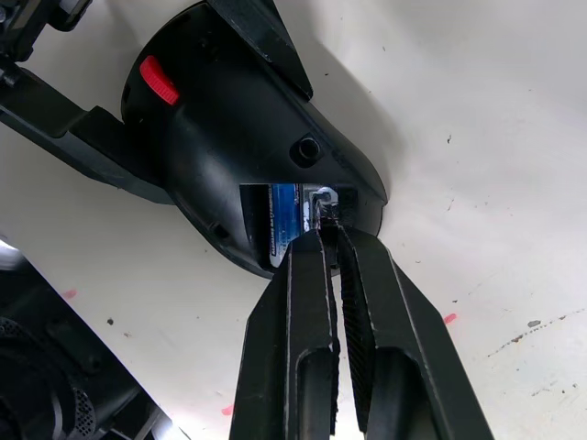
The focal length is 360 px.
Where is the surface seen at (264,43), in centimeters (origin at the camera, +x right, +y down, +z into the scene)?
(-0.9, -5.3, 11.4)

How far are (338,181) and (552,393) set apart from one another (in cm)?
12.6

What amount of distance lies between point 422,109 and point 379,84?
0.018m

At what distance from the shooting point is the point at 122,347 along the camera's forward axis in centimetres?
18.4

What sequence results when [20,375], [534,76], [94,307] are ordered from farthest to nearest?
[20,375] → [94,307] → [534,76]

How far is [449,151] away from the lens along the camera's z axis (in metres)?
0.134

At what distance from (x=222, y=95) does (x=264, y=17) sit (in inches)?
1.06

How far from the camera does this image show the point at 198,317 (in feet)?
0.577

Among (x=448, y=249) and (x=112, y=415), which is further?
(x=112, y=415)

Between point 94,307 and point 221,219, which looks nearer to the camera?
point 221,219

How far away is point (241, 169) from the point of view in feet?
0.385

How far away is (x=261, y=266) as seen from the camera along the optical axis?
0.134m

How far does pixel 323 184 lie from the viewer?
11.8cm

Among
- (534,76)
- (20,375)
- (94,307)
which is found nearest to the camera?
(534,76)

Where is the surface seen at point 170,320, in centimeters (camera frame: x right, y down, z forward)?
(-6.1, 5.2, 18.0)

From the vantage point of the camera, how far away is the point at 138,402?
0.963ft

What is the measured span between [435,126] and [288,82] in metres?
0.057

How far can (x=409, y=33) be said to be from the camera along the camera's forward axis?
129mm

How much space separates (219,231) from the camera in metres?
0.129

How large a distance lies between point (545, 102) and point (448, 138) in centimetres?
3.3

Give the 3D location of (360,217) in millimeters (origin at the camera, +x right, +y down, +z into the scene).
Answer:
(23, 1, 126)

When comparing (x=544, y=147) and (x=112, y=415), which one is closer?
(x=544, y=147)

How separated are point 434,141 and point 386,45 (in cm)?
3.9
